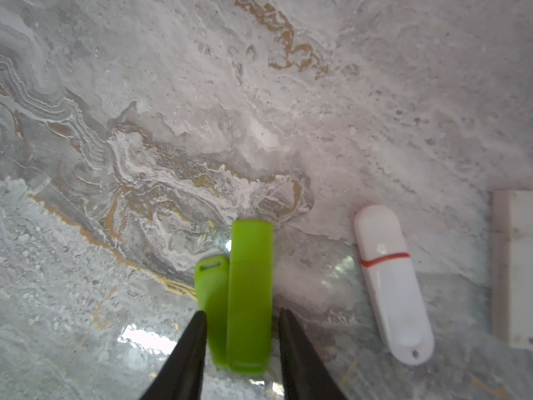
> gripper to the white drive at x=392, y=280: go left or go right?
Easy: right.
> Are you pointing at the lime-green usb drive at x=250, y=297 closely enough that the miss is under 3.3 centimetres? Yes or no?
Yes.
